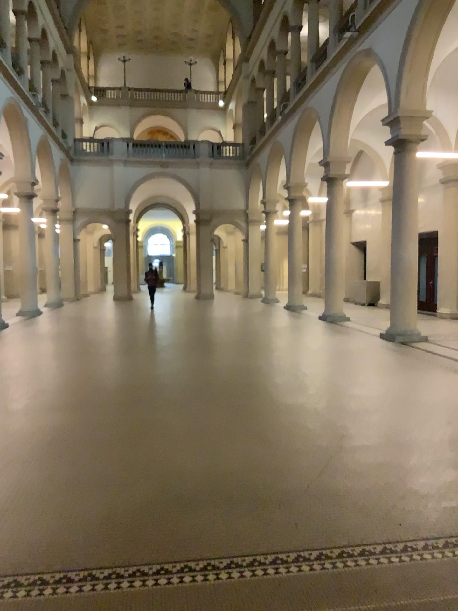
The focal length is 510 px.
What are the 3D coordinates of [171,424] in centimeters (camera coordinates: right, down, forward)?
(-54, 120, 488)

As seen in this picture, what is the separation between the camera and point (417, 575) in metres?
2.57

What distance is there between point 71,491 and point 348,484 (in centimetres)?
193

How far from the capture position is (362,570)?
2.62m

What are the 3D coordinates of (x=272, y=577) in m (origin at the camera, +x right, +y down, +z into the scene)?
(0.22, 1.39, 2.56)

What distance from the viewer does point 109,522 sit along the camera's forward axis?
310cm

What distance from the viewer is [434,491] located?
138 inches

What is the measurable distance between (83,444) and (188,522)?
1.65m

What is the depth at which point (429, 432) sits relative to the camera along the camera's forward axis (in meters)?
4.62

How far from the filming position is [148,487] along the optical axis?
3588mm

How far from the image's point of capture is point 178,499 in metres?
3.41

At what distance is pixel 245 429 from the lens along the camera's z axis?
15.6 ft

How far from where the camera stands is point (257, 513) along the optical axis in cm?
321

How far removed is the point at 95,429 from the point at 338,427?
2.27 m

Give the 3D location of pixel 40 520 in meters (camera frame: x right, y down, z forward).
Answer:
(-1.15, 1.36, 3.13)
